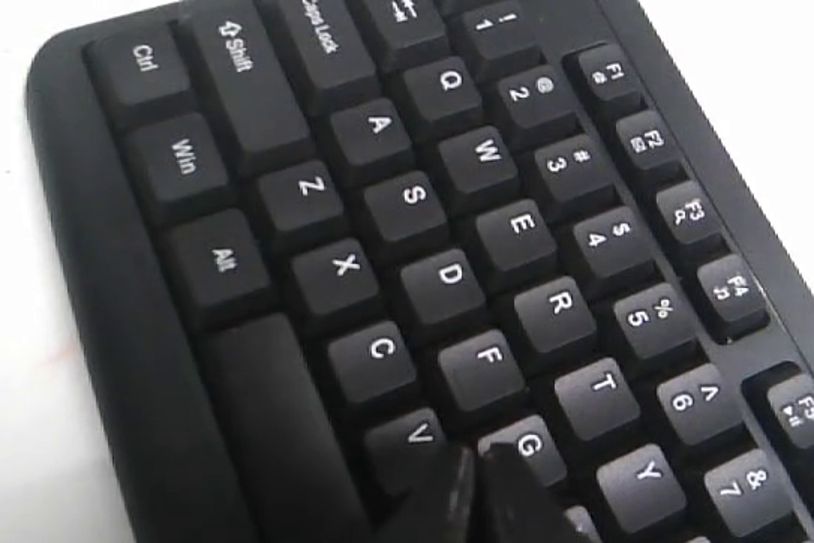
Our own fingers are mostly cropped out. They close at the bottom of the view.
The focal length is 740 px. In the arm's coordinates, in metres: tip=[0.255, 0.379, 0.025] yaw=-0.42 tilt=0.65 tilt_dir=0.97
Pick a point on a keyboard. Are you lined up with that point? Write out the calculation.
Keyboard: pixel (368, 233)
Spot straight below the gripper: (457, 537)
Offset right in the picture ≈ -0.019 m
Offset up in the picture ≈ 0.060 m
Picture right, in the arm's axes = (cos(yaw), sin(yaw)) = (cos(-0.42), sin(-0.42)) = (0.913, -0.408)
Picture up, in the arm's axes = (-sin(yaw), cos(yaw)) = (0.408, 0.913)
Move = offset right × picture right + offset up × picture up = -0.019 × (0.913, -0.408) + 0.060 × (0.408, 0.913) = (0.007, 0.063) m
Target = tip + move = (0.255, 0.379) + (0.007, 0.063) = (0.262, 0.442) m
Distance to move = √(0.007² + 0.063²) = 0.063 m
Lined up (within 0.02 m)? 0.063 ≥ 0.02, so no
